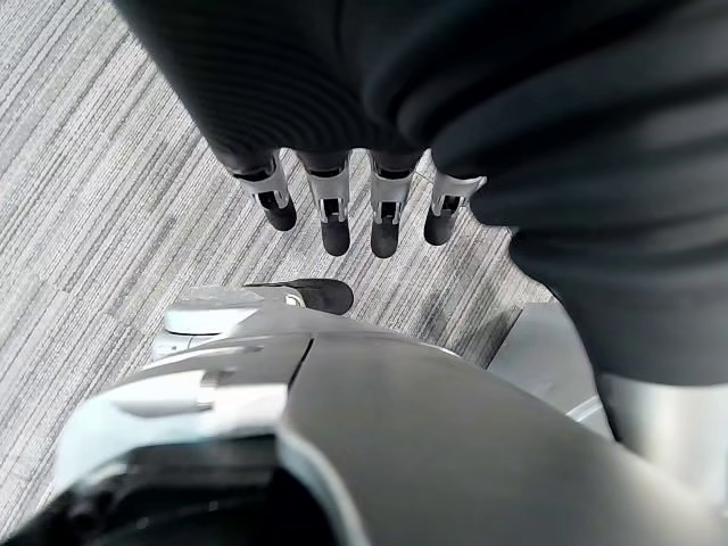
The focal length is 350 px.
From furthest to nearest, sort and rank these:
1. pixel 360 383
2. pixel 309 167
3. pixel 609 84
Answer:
pixel 309 167 > pixel 360 383 > pixel 609 84

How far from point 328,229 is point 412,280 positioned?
441 millimetres

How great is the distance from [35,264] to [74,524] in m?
0.650

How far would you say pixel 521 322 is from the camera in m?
0.613

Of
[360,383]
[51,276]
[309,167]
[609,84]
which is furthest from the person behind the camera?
[51,276]

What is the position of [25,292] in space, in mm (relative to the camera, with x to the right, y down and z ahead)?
(-514, -1, 525)

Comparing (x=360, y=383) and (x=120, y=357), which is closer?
(x=360, y=383)

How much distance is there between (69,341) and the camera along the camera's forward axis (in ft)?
1.752

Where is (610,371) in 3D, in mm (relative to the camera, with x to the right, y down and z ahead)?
(50, 16, 74)

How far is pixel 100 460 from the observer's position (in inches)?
2.89

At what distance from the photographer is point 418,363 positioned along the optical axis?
0.109 m

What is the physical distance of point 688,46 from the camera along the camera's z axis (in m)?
0.040

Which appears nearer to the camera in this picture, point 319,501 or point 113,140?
point 319,501

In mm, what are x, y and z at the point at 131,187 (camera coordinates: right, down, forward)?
(-369, -163, 547)

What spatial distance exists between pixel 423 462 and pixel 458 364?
0.054 meters

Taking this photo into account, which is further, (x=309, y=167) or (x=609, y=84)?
(x=309, y=167)

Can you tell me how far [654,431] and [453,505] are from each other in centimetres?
4.8

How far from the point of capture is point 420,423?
8.1 centimetres

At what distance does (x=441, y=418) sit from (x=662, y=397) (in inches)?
1.74

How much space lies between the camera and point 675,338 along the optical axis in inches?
2.51

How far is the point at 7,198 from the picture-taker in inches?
20.46

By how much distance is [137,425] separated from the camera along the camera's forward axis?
81 mm

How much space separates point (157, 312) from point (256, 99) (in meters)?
0.573
